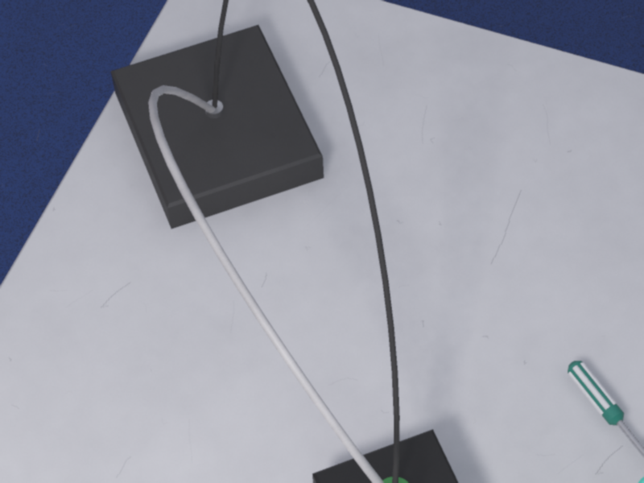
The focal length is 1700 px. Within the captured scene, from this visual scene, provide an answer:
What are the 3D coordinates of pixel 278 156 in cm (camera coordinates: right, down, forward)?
(-3.0, -5.9, 117.1)

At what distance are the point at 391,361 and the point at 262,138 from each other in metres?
0.26

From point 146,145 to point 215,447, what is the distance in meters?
0.23

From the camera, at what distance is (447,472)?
101.5 centimetres

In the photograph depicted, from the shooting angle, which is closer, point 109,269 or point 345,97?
point 345,97

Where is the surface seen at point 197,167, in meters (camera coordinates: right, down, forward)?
(-0.085, -0.051, 1.168)

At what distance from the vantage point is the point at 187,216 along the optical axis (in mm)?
1169

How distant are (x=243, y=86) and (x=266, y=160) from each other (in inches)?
2.66

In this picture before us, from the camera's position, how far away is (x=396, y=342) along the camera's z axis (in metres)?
1.12

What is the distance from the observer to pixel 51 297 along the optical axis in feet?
3.77

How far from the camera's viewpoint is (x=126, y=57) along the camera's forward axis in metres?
2.12

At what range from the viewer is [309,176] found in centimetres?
118.5

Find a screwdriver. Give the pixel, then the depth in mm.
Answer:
(601,399), 1079 mm

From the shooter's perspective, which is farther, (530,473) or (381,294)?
(381,294)

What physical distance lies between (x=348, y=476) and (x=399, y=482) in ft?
0.10

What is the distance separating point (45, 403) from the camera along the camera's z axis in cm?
110.4

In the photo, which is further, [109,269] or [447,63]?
[447,63]

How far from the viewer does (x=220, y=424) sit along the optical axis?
1092mm
